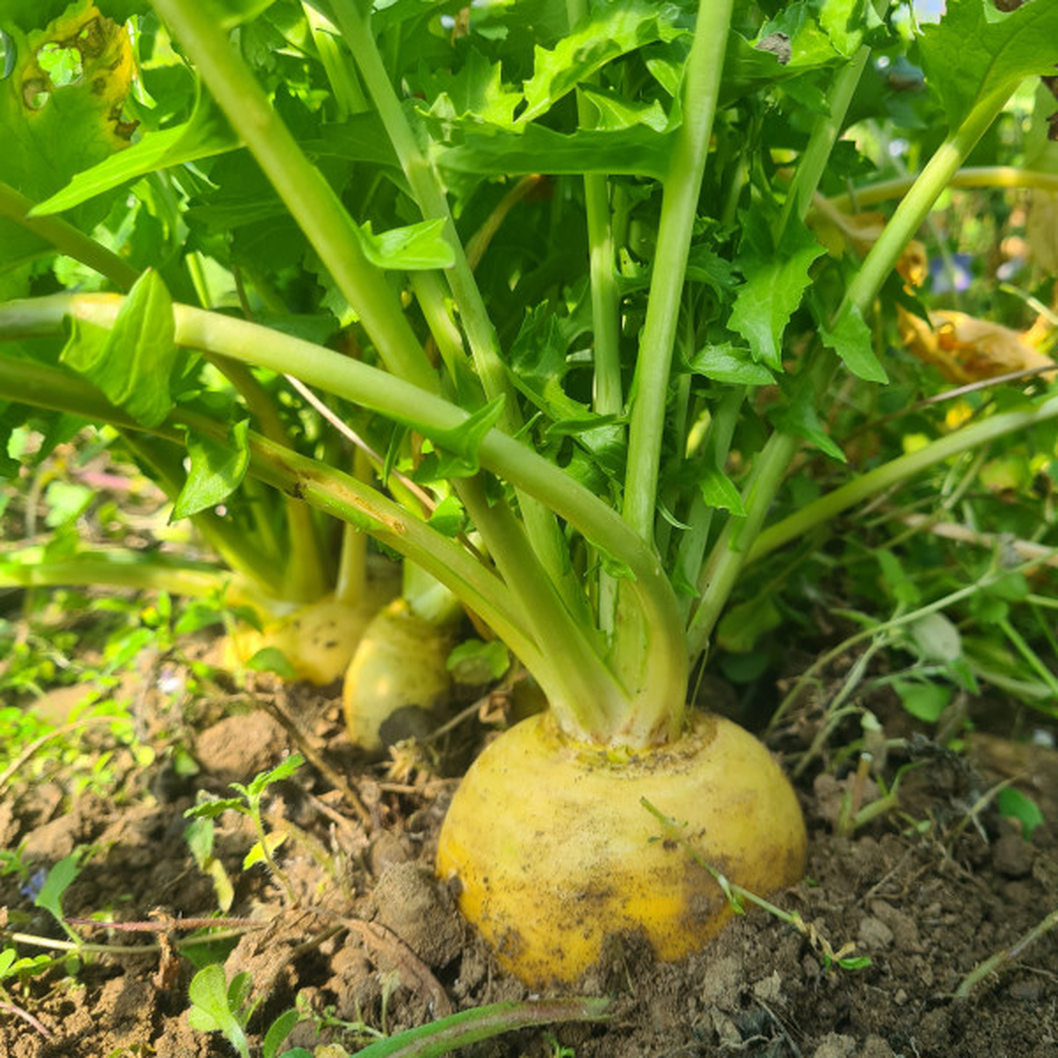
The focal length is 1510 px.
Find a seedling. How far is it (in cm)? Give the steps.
Pixel: (254, 817)
Endpoints: (224, 908), (258, 774)
Size in the image = sqrt((258 - 224)^2 + (908 - 774)^2) = 138 px
Actual size ≈ 3.6 cm
Depth = focal length * actual size / size in the image = 1510 * 3.6 / 138 = 39.4 cm
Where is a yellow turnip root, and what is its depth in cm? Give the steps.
Pixel: (607, 845)
Endpoints: (438, 873), (797, 810)
Size in the image = sqrt((797 - 438)^2 + (873 - 810)^2) = 364 px
Actual size ≈ 9.5 cm
Depth = focal length * actual size / size in the image = 1510 * 9.5 / 364 = 39.4 cm
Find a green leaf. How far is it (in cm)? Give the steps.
Pixel: (559, 152)
Endpoints: (438, 156), (670, 150)
Size in the image = sqrt((670 - 438)^2 + (156 - 150)^2) = 232 px
Actual size ≈ 5.3 cm
Depth = focal length * actual size / size in the image = 1510 * 5.3 / 232 = 34.5 cm
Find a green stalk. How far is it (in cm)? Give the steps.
Pixel: (826, 367)
Endpoints: (688, 642), (995, 97)
Size in the image = sqrt((995 - 688)^2 + (642 - 97)^2) = 626 px
Actual size ≈ 16.6 cm
Depth = focal length * actual size / size in the image = 1510 * 16.6 / 626 = 40.0 cm
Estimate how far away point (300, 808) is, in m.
0.467
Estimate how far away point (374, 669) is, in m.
0.499
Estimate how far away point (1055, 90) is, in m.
0.444
